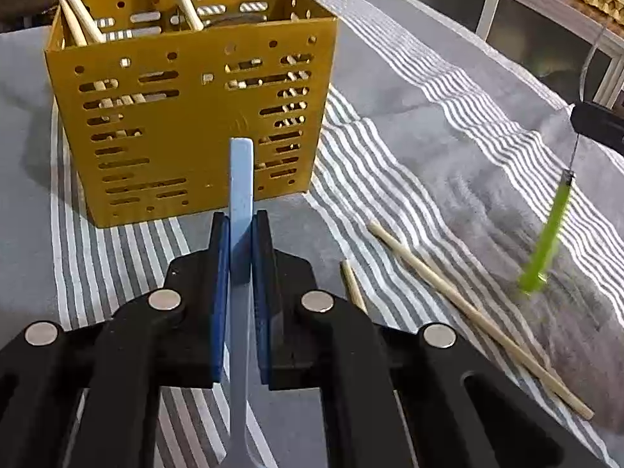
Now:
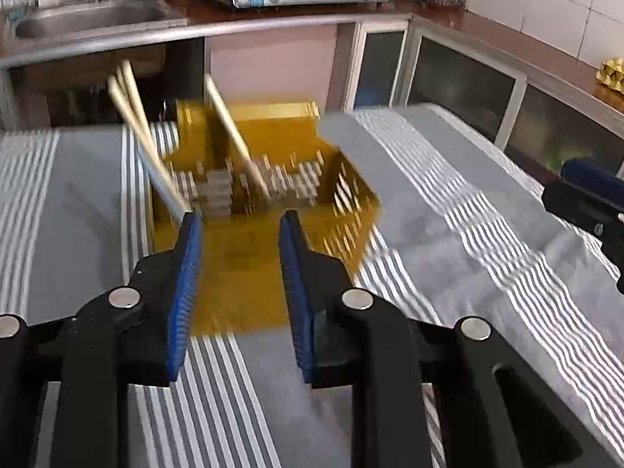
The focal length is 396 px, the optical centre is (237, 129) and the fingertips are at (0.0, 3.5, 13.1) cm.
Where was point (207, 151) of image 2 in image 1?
out of view
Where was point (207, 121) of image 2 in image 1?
out of view
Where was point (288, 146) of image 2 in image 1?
out of view
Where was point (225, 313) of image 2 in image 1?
[164, 189]
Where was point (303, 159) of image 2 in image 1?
out of view
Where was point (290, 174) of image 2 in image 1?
[231, 11]
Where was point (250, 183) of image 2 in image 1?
[182, 19]
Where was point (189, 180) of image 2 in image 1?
[110, 24]
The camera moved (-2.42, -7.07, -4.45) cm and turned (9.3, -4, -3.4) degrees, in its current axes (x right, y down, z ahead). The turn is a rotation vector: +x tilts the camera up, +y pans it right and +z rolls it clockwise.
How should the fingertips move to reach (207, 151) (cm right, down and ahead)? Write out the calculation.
In image 1: out of view, so can't triangulate
Estimated depth ~ 28.3 cm
Right of the camera = (x - centre x) * depth / focal length = (207 - 237) * 28.3 / 396 = -2.1 cm
Down from the camera = (y - centre y) * depth / focal length = (151 - 129) * 28.3 / 396 = 1.6 cm
From the fingertips = (right, down, depth) - fingertips = (-2.1, 1.6, 28.3) - (0.0, 3.5, 13.1) = (-2.1, -1.9, 15.2) cm
Is that point where the fingertips would close? no
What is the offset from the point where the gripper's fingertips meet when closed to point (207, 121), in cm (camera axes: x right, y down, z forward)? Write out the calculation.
In image 1: out of view, so can't triangulate
Estimated depth ~ 27.2 cm
Right of the camera = (x - centre x) * depth / focal length = (207 - 237) * 27.2 / 396 = -2.1 cm
Down from the camera = (y - centre y) * depth / focal length = (121 - 129) * 27.2 / 396 = -0.5 cm
From the fingertips = (right, down, depth) - fingertips = (-2.1, -0.5, 27.2) - (0.0, 3.5, 13.1) = (-2.1, -4.0, 14.1) cm
Is that point where the fingertips would close? no
